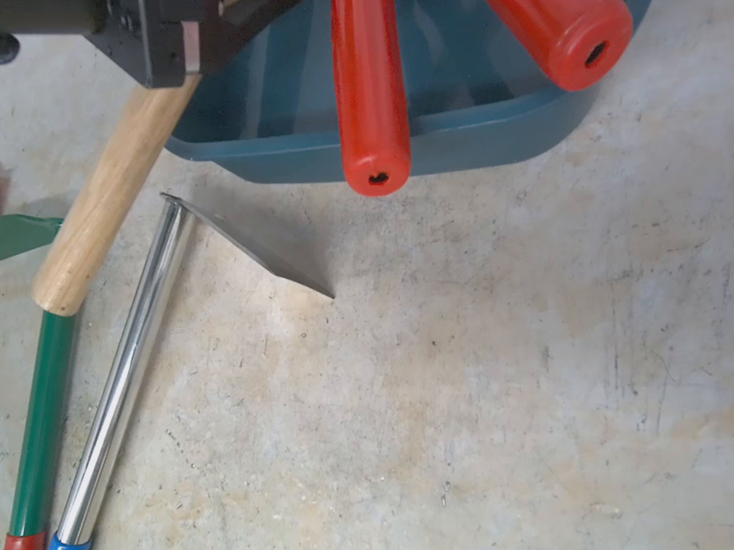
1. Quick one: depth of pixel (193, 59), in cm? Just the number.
15.0
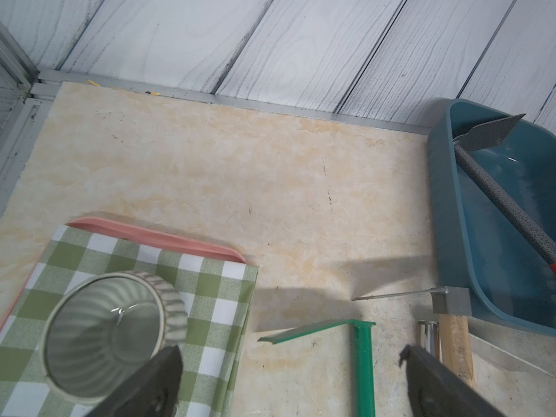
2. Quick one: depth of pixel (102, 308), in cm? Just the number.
22.7
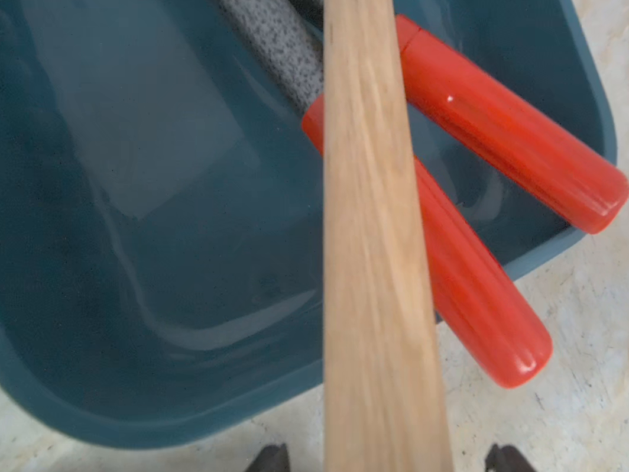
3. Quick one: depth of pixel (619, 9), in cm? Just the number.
25.7
